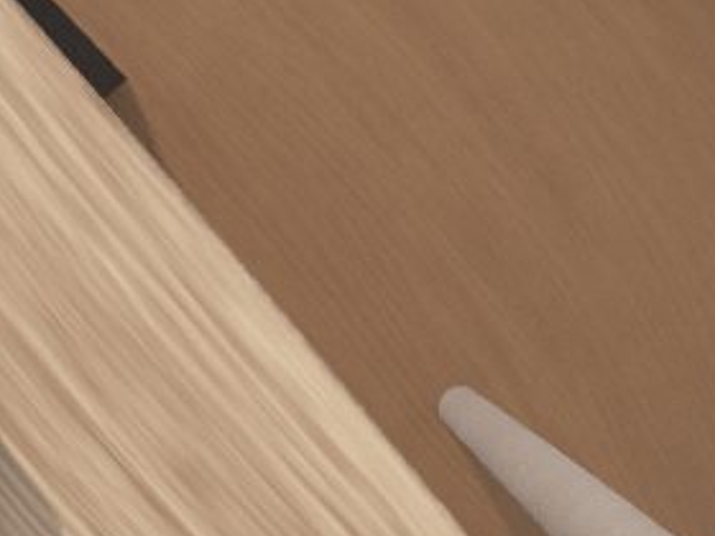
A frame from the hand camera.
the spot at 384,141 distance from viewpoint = 46in
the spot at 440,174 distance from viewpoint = 47in
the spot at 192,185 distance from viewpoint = 45in
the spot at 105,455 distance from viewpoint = 10in
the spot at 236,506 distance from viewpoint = 10in
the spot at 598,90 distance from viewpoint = 48in
